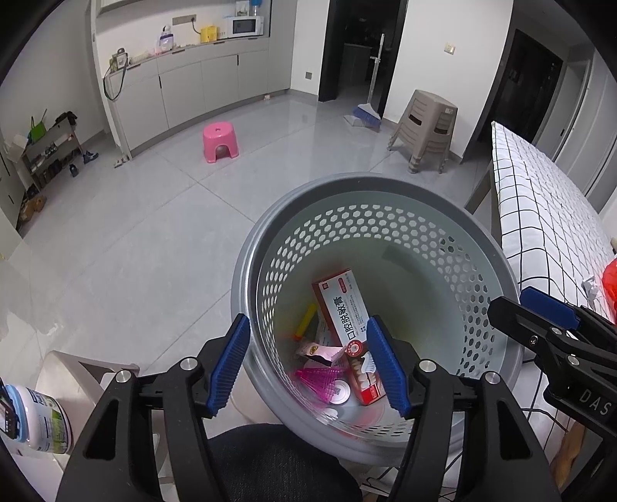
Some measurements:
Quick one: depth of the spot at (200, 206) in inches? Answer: 47.7 in
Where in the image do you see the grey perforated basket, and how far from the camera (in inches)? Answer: (246, 270), 6.3 in
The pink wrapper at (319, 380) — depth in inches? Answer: 12.7 in
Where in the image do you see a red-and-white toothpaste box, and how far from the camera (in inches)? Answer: (343, 309), 12.3 in
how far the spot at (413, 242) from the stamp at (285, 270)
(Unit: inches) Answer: not in the image
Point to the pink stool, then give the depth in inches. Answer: (219, 143), 54.9 in
